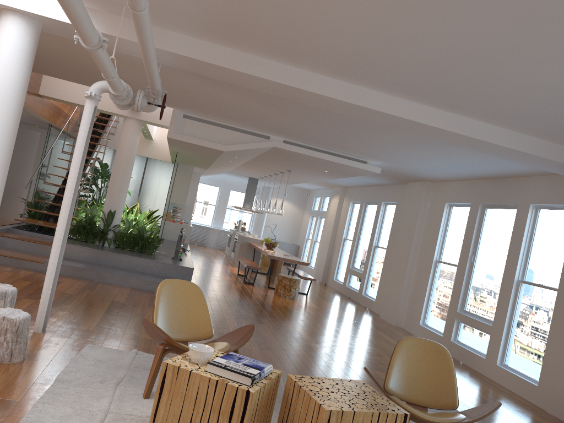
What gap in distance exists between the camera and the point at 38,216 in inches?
344

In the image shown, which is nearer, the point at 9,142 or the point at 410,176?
the point at 9,142

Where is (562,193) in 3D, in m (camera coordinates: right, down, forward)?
(3.36, -0.21, 5.87)

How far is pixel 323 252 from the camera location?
1387 cm

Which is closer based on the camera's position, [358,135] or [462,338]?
[358,135]

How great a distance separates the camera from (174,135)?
7269 mm

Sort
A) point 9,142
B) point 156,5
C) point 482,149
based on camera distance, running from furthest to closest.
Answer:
point 482,149, point 9,142, point 156,5

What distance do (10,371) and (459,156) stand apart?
209 inches

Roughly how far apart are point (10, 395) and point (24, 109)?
6195mm

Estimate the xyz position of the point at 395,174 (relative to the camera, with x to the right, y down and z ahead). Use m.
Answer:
(2.07, -0.68, 8.94)

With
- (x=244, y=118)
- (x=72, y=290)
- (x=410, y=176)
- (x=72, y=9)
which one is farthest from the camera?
(x=410, y=176)

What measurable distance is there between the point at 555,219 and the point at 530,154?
60.0 inches

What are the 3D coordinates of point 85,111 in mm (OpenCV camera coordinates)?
(-1732, -879, 4296)

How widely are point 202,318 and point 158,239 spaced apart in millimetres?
4924

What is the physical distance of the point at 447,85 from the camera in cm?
402

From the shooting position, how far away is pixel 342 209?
13.5 meters

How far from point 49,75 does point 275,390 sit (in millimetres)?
5863

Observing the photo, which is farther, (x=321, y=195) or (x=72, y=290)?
(x=321, y=195)

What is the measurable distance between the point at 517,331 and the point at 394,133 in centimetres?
298

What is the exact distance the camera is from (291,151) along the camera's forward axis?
7670 millimetres

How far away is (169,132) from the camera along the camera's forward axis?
286 inches

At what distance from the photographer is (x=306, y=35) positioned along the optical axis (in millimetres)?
3622

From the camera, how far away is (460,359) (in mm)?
7051
